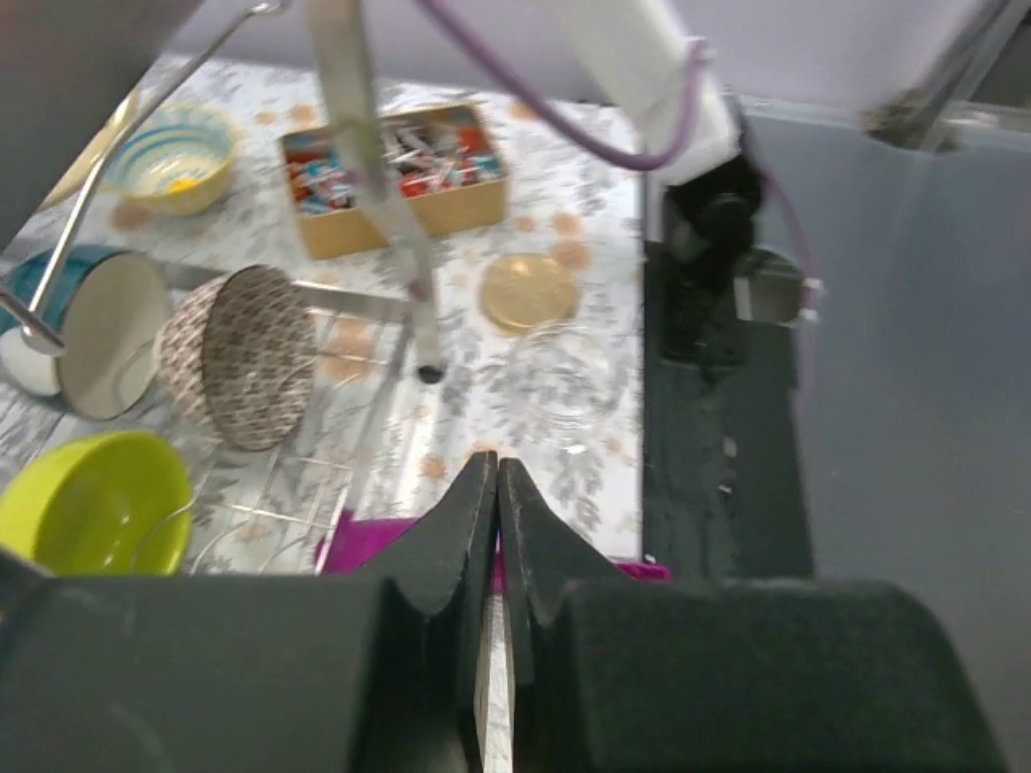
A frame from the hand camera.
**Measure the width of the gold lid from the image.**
approx. 0.085 m

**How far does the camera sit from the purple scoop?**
approx. 0.426 m

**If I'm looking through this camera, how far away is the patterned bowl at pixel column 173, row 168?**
approx. 0.589 m

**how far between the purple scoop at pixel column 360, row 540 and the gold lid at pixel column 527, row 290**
approx. 0.248 m

